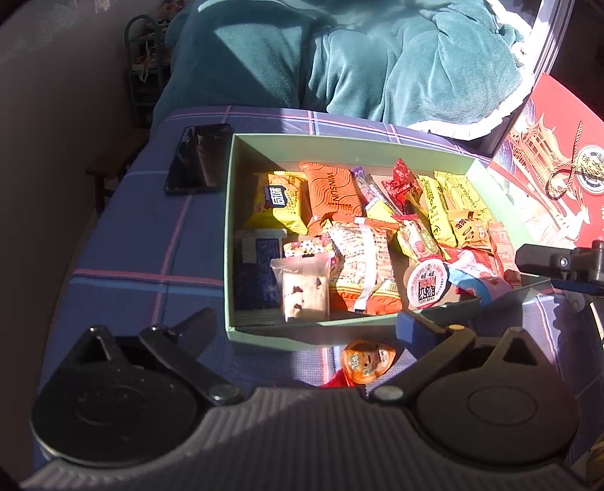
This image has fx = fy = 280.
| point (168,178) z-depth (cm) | 32.3 |
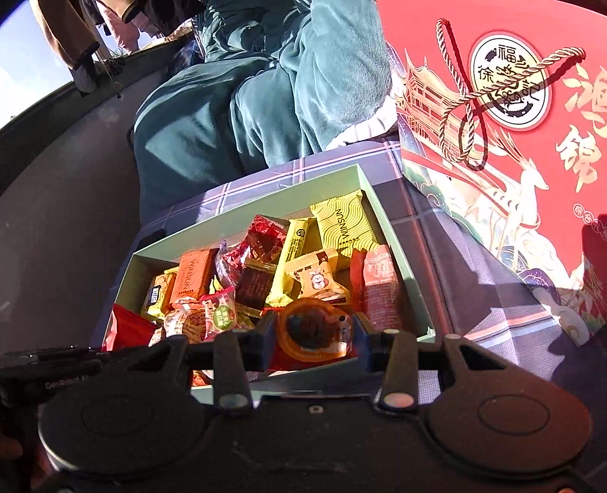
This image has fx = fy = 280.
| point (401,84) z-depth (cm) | 26.7 |
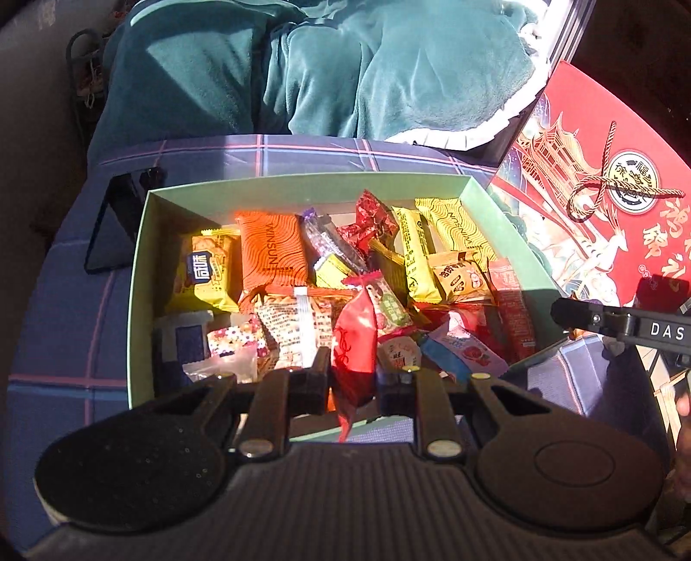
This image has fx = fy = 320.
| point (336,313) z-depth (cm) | 24.3 |
